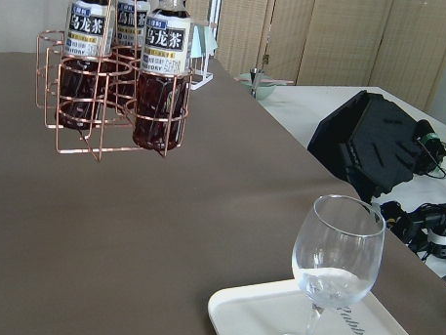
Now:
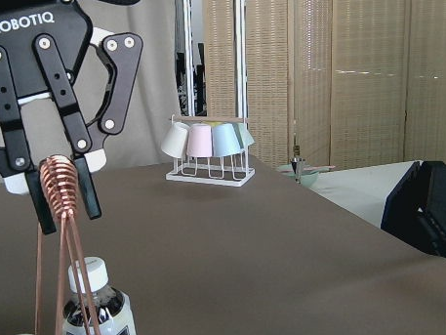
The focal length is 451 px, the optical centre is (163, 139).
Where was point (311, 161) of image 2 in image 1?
[278, 72]
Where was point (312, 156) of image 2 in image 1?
[281, 67]
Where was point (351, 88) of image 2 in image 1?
[335, 2]
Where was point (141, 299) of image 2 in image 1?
[71, 183]
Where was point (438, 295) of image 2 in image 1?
hidden
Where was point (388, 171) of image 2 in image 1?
[343, 94]
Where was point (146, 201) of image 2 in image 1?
hidden
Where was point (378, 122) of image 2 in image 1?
[353, 41]
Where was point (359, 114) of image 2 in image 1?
[337, 31]
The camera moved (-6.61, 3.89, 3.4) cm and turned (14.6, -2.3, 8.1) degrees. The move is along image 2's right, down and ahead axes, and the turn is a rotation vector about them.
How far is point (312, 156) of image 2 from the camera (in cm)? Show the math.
Match in image 1: (281, 67)
Lens distortion: small
With the camera's turn undone = (281, 67) rotated by (-14.6, 2.3, -8.1) degrees = (296, 165)
Disparity in x = 296 − 312 = -16 px
Pixels from centre = 296 − 163 = 133 px
Depth = (focal length × move right − pixels from centre × move ahead) ÷ disparity = (451 × (-6.61) − 133 × 3.4) ÷ (-16) = (-2981.11 − 452.2) ÷ (-16) = -3433.31 ÷ (-16) = 214.6 cm
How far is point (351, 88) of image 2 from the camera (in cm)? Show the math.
Match in image 1: (335, 2)
Lens distortion: small
With the camera's turn undone = (335, 2) rotated by (-14.6, 2.3, -8.1) degrees = (335, 96)
Disparity in x = 335 − 351 = -16 px
Pixels from centre = 335 − 163 = 172 px
Depth = (focal length × move right − pixels from centre × move ahead) ÷ disparity = (451 × (-6.61) − 172 × 3.4) ÷ (-16) = (-2981.11 − 584.8) ÷ (-16) = -3565.91 ÷ (-16) = 222.9 cm
